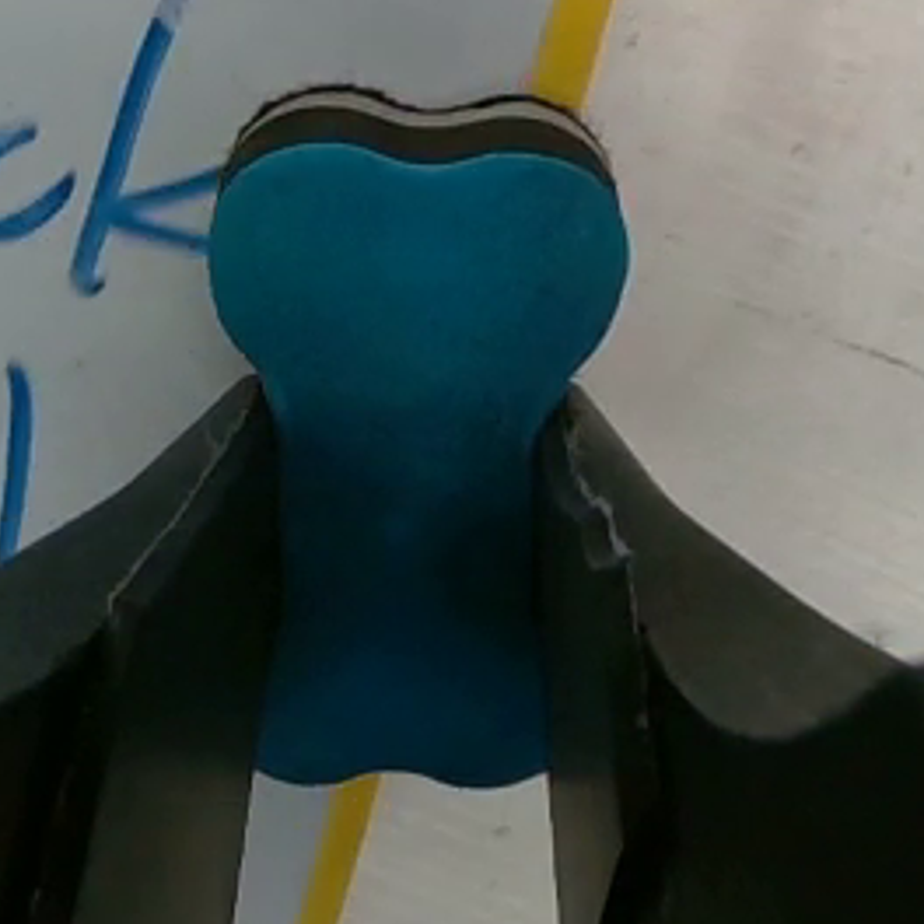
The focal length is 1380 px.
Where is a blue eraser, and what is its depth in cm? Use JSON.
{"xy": [411, 418], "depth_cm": 12.8}
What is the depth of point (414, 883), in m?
0.272
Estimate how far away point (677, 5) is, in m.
0.242
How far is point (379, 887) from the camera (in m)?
0.274
